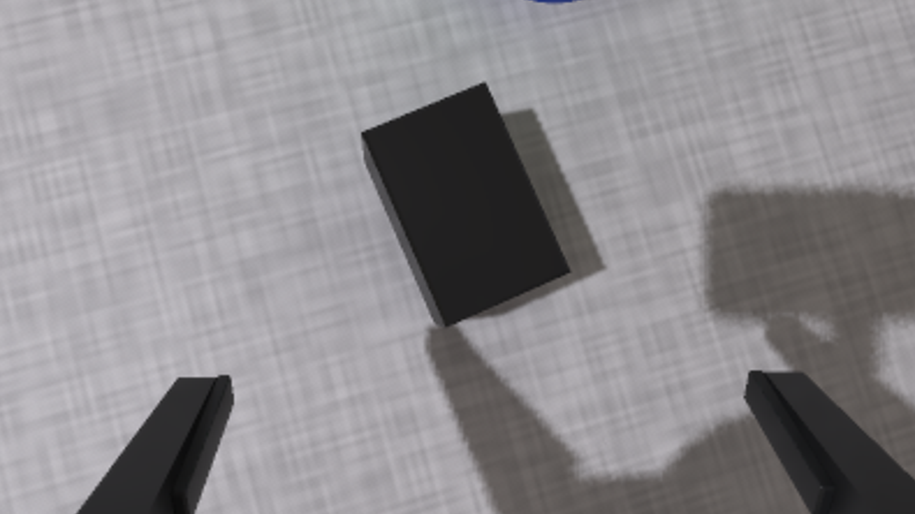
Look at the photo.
Report the horizontal and vertical correction that brings the gripper in line with pixel (564, 431). Give it in cm. Return JSON. Count left and down as positive.
Answer: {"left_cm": -3.3, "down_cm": 8.1}
What do the fingertips have to move, sideways, up/down and forward/back, to reach the block, in cm? Return JSON. Use signs: + is left and down and forward.
Answer: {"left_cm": 0.2, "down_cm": -0.3, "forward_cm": 7.7}
Figure out if the end effector must move up or down in its own image frame to point at pixel (401, 33). Return JSON.
Answer: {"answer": "up"}
Lateral shift needed to align the end effector with pixel (401, 33), in cm? Return JSON. Count left as positive.
Answer: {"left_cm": 2.1}
